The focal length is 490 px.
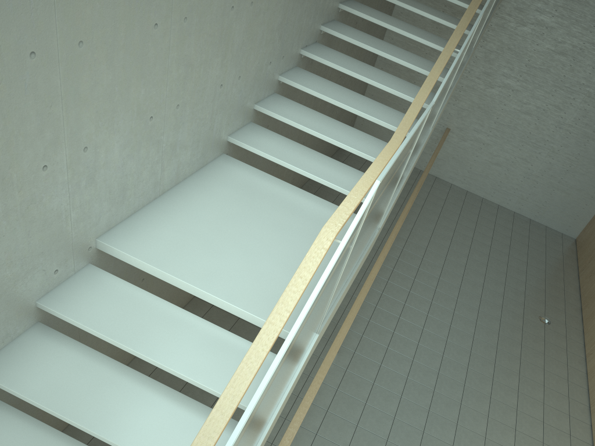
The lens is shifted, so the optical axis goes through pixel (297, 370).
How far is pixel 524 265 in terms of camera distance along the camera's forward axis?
26.3ft

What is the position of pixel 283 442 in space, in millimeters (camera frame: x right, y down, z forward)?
(-94, 493, 3399)

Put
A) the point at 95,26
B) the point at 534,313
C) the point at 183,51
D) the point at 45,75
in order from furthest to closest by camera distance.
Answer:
the point at 534,313
the point at 183,51
the point at 95,26
the point at 45,75

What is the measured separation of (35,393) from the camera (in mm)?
2667

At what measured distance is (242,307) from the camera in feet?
10.2

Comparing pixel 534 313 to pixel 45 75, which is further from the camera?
pixel 534 313

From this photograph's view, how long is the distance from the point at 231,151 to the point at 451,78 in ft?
6.56

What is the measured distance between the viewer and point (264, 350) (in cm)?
212

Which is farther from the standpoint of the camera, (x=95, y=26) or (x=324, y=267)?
(x=324, y=267)

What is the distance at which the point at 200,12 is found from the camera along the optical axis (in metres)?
3.10

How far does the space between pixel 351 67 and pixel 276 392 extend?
4.27 metres

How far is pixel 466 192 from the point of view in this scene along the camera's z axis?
30.8ft

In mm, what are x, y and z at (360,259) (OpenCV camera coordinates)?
(474, -834, 3714)

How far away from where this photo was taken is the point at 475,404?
5469 millimetres

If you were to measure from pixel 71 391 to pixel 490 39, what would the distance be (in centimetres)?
863

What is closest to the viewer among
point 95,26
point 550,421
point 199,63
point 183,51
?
point 95,26

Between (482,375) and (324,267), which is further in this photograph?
(482,375)

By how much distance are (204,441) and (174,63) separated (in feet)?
8.30

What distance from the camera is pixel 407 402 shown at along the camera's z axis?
5203 mm

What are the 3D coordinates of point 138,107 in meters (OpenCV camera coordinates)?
(-0.95, -1.58, 2.96)

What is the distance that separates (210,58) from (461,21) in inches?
96.1

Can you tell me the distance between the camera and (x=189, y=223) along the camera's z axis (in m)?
3.56

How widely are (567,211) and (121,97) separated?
28.6 feet
